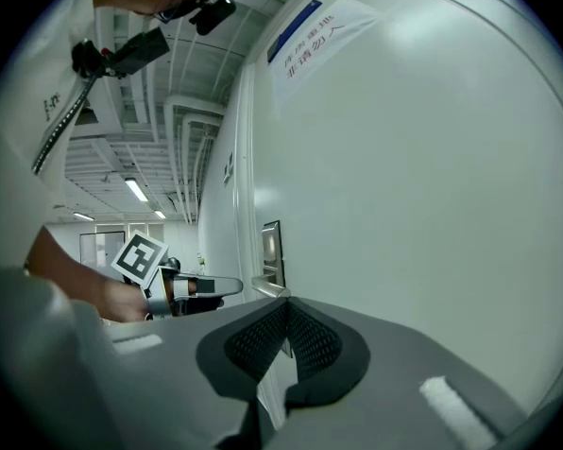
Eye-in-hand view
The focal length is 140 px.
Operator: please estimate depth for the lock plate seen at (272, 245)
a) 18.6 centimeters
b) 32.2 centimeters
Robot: b
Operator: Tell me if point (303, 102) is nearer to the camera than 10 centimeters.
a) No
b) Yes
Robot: a
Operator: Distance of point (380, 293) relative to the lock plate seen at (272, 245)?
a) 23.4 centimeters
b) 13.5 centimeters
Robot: a
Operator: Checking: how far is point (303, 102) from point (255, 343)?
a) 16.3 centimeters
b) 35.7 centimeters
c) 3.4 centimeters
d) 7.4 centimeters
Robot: b
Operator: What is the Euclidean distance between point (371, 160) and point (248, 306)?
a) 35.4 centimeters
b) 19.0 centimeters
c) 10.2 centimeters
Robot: b
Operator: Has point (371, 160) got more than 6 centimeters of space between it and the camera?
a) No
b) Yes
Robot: b
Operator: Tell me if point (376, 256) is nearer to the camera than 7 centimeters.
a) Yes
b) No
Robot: b
